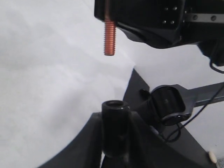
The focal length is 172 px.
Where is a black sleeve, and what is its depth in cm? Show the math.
Pixel: (115, 119)
Edges: (115, 100), (115, 156)
Span in the image = 156 − 100 = 56 px
Physical span ≈ 3.5 cm
Distance from the camera = focal length × physical span / span in the image = 172 × 3.5 / 56 = 10.8 cm
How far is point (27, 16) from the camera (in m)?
0.438
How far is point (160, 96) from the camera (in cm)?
45.5
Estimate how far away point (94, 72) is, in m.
0.528
